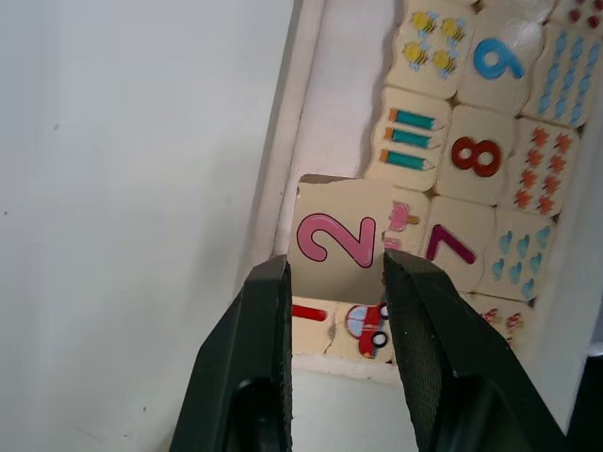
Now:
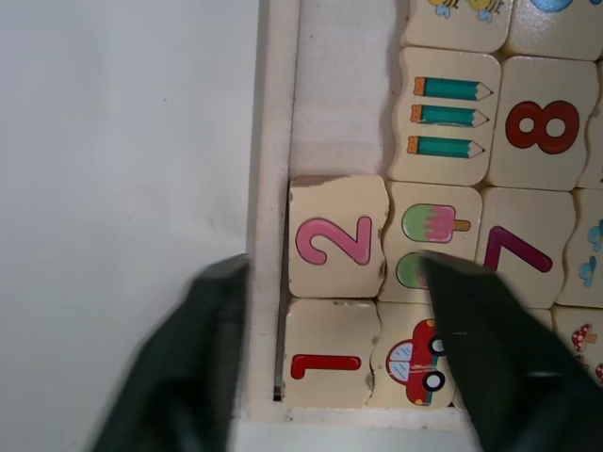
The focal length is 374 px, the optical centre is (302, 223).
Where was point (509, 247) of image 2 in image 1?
[446, 241]
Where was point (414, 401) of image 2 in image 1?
[363, 354]
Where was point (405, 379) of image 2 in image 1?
[358, 334]
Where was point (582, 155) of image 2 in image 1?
[502, 182]
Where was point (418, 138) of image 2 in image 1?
[388, 152]
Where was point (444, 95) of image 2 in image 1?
[409, 124]
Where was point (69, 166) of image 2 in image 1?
[126, 135]
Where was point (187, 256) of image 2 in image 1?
[205, 217]
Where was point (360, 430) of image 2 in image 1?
[318, 375]
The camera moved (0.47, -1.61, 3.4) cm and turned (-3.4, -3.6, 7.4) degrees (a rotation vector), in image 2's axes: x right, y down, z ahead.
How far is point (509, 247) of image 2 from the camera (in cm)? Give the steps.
Match in image 1: (446, 241)
Lens distortion: small
Corrected for the turn = (446, 241) rotated by (3.4, 3.6, -7.4) degrees = (473, 198)
Shift in y = 198 - 247 = -49 px
Pixels from centre = 198 - 223 = -25 px
Depth = (focal length · move down - pixels from centre · move ahead) / shift = (374 · (-1.61) - (-25) · 3.4) / (-49) = (-602.14 - (-85)) / (-49) = -517.14 / (-49) = 10.6 cm
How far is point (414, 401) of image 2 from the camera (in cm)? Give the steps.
Match in image 1: (363, 354)
Lens distortion: small
Corrected for the turn = (363, 354) rotated by (3.4, 3.6, -7.4) degrees = (401, 321)
Shift in y = 321 - 401 = -80 px
Pixels from centre = 321 - 223 = 98 px
Depth = (focal length · move down - pixels from centre · move ahead) / shift = (374 · (-1.61) - 98 · 3.4) / (-80) = (-602.14 - 333.2) / (-80) = -935.34 / (-80) = 11.7 cm
